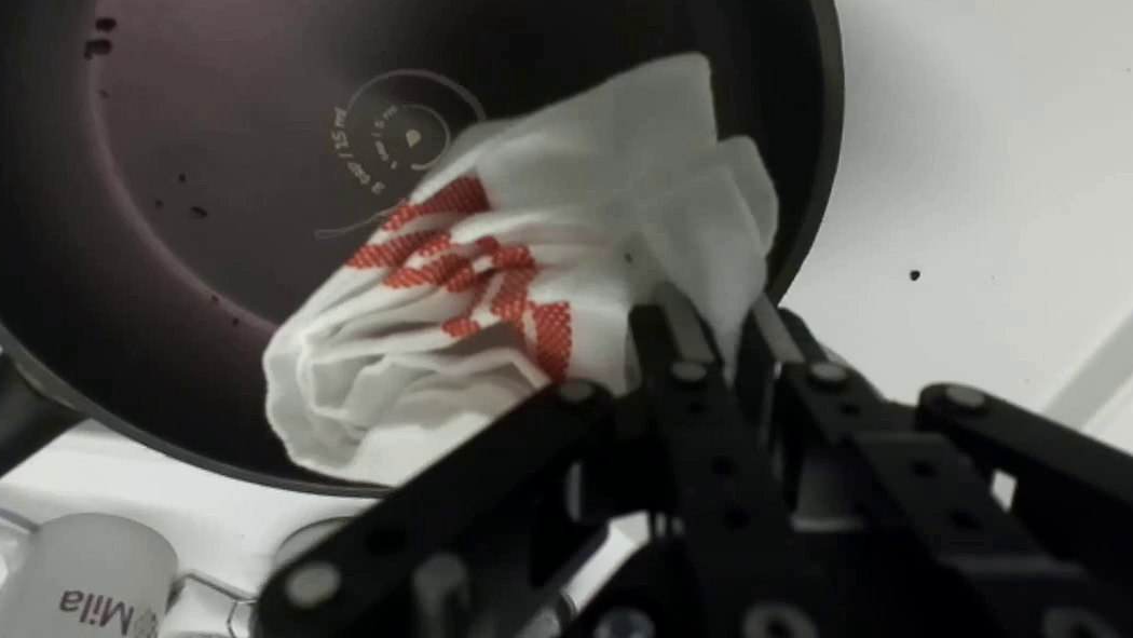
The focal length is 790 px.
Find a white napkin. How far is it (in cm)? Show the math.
Position in the image: (583, 202)
Opposite edges: (265, 368), (769, 181)
Apparent span = sqrt((769 - 265)**2 + (368 - 181)**2) = 538 px
Physical span ~ 11.7 cm
Depth = focal length * physical span / apparent span = 790 * 11.7 / 538 = 17.2 cm
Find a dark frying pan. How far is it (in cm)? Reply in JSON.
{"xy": [165, 24], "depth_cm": 27.9}
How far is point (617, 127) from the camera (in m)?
0.170
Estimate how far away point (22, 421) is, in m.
0.309
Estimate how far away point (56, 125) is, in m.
0.285
